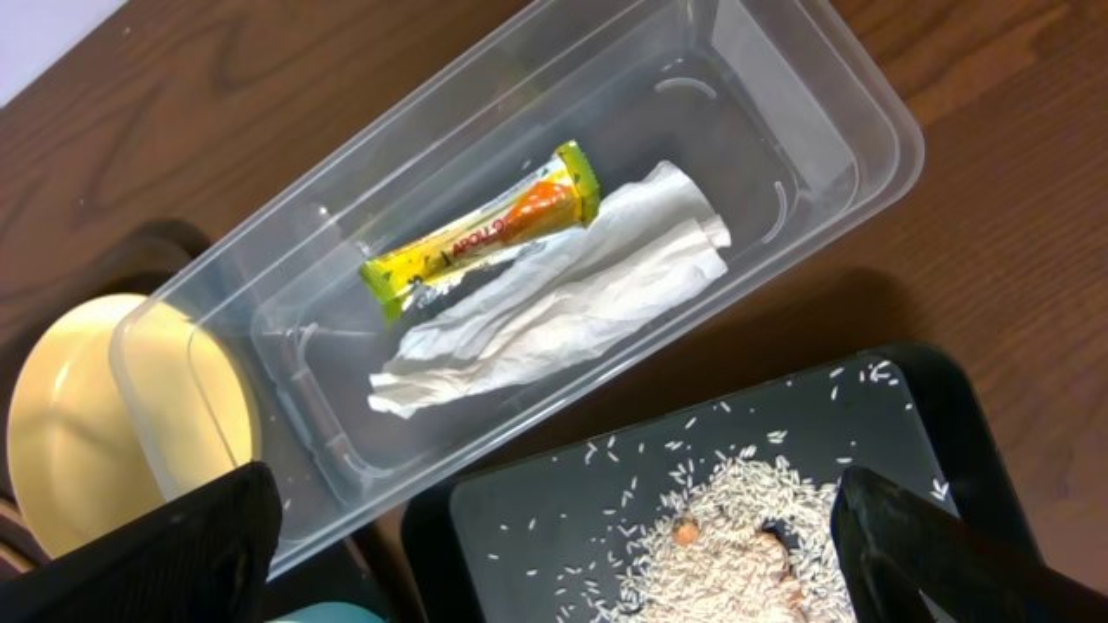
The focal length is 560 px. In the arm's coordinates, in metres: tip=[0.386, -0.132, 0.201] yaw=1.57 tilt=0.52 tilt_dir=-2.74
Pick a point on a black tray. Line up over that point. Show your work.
Black tray: at (909, 417)
Going straight down, the gripper lands at: (636, 391)
Offset right in the picture ~ 0.132 m
Offset up in the picture ~ -0.008 m
Picture right, in the arm's axes = (cos(yaw), sin(yaw)) = (cos(1.57), sin(1.57)) = (0.001, 1.000)
Picture up, in the arm's axes = (-sin(yaw), cos(yaw)) = (-1.000, 0.001)
Move = offset right * picture right + offset up * picture up = 0.132 * (0.001, 1.000) + (-0.008) * (-1.000, 0.001) = (0.008, 0.132) m
Target = tip + move = (0.386, -0.132) + (0.008, 0.132) = (0.394, 0.000) m
Distance to move = sqrt(0.008**2 + 0.132**2) = 0.132 m
Lined up to begin with (within 0.02 m)? 0.132 >= 0.02, so no
